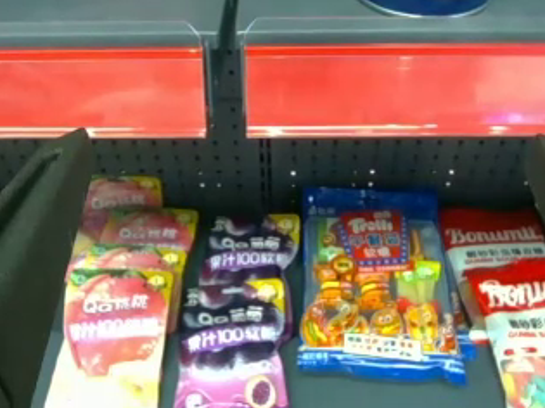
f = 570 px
<question>The spot at pixel (289,230) — depth in centimeters? Tell me briefly.</question>
<answer>Seen from the camera, the spot at pixel (289,230) lies at a depth of 66.5 centimeters.</answer>
<question>Is the spot at pixel (180,49) less than 10 centimeters from the camera?</question>
<answer>No</answer>
<question>Quick one: depth of the spot at pixel (172,277) in centimeters? Tell me briefly.</question>
<answer>The spot at pixel (172,277) lies at roughly 60.4 centimeters from the camera.</answer>
<question>Of the spot at pixel (139,218) and the spot at pixel (267,47), is the latter farther from the camera?</question>
<answer>No</answer>
<question>Depth estimate for the spot at pixel (303,56), please. [centimeters] Tell me briefly.</question>
<answer>The spot at pixel (303,56) appears at a camera distance of 23.4 centimeters.</answer>
<question>Let me know the depth of the spot at pixel (118,298). [centimeters] Tell me briefly.</question>
<answer>Along the camera's viewing axis, the spot at pixel (118,298) is 58.9 centimeters out.</answer>
